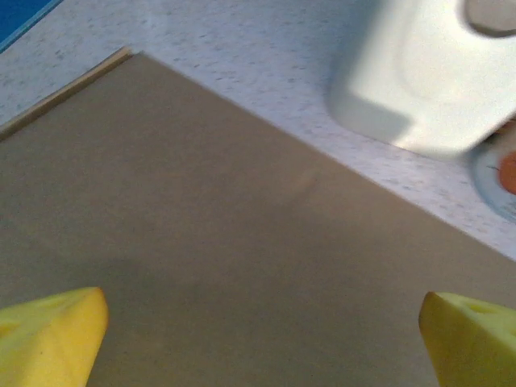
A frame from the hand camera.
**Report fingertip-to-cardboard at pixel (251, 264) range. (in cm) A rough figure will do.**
The gap is 4 cm.

